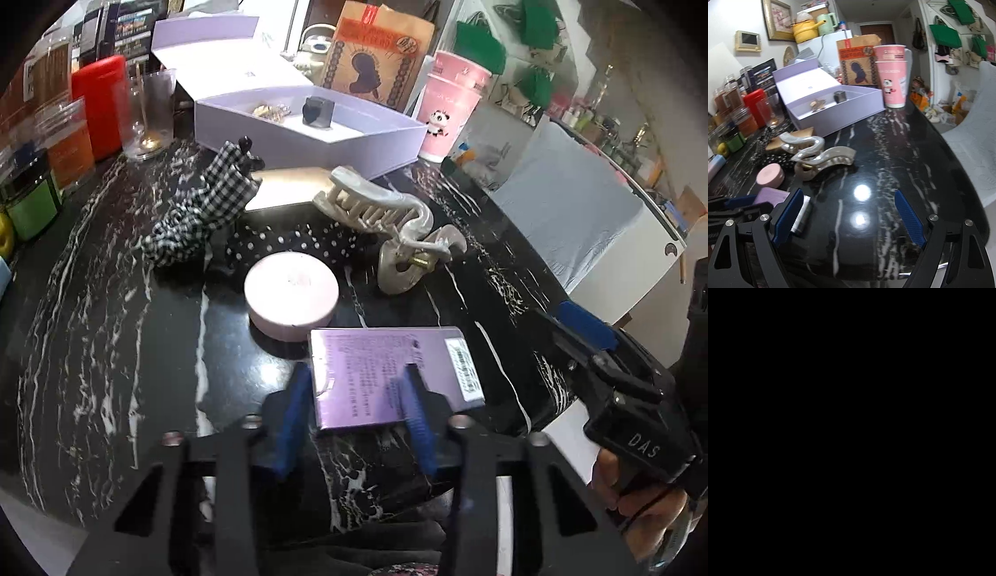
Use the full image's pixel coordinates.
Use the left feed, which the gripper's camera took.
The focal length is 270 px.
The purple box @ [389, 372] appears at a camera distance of 0.126 metres.
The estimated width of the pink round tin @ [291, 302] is 0.048 metres.
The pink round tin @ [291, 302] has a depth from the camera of 0.132 metres.
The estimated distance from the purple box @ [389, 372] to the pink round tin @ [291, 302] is 0.059 metres.
